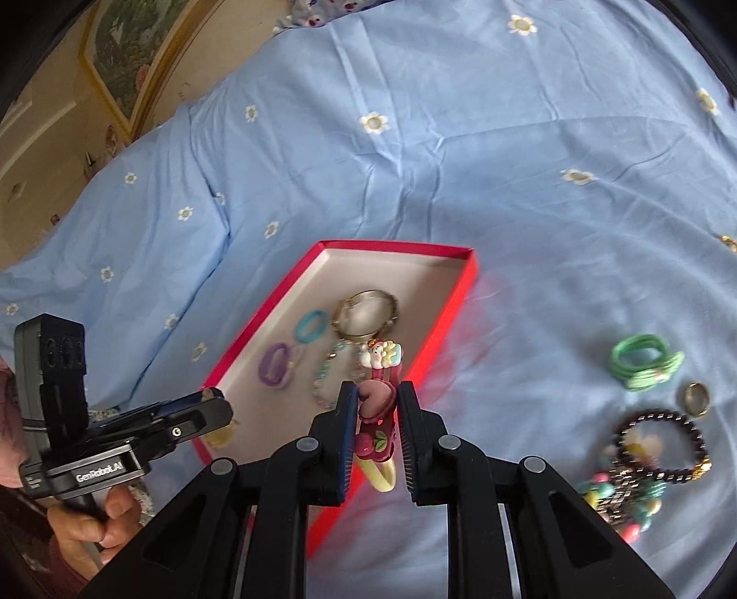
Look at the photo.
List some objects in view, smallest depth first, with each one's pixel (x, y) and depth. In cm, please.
1. red box: [430, 283], 25.9 cm
2. metal bangle: [340, 315], 26.1 cm
3. purple hair tie: [272, 367], 26.4 cm
4. blue hair tie: [301, 335], 29.4 cm

